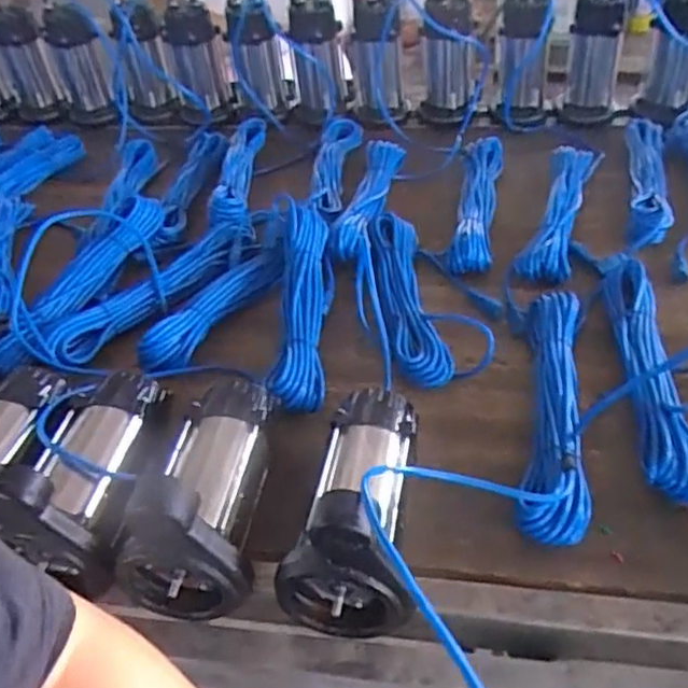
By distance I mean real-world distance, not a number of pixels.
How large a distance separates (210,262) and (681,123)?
83.9cm

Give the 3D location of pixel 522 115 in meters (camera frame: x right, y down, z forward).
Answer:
(0.331, -0.423, 1.269)

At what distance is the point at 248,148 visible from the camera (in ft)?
4.13

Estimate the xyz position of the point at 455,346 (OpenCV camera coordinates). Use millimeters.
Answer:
(144, 3, 886)

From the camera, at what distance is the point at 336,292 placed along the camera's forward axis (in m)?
1.02

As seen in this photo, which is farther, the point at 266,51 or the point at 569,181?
the point at 266,51

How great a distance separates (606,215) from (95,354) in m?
0.79

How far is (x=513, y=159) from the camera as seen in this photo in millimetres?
1213

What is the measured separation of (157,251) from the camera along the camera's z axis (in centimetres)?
104.5

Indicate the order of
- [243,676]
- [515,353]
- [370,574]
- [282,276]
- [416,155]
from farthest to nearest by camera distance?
1. [416,155]
2. [282,276]
3. [515,353]
4. [243,676]
5. [370,574]

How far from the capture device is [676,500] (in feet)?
2.20

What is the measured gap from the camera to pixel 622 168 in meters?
1.11

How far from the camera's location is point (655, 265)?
0.95 meters

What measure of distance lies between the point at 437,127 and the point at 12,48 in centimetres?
82.7

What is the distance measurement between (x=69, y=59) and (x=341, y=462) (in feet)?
3.51

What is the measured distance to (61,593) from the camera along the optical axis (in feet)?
1.16

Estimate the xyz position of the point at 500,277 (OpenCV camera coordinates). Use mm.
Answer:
(235, -100, 1033)

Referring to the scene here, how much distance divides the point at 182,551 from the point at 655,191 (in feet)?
2.76

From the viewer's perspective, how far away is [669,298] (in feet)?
3.01

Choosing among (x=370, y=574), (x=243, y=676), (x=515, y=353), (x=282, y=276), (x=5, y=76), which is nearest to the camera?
(x=370, y=574)

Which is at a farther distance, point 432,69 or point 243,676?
point 432,69

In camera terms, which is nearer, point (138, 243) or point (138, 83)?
point (138, 243)

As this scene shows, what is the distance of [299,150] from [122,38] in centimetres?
37.2
